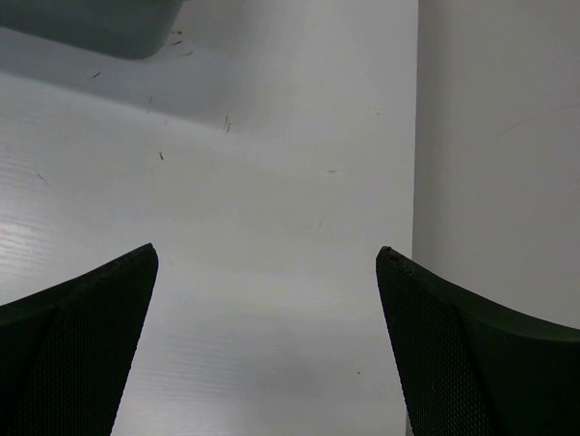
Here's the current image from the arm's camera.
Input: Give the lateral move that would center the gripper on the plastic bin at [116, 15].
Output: For the plastic bin: 0.116 m to the left.
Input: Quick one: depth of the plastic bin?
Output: Roughly 0.274 m from the viewpoint.
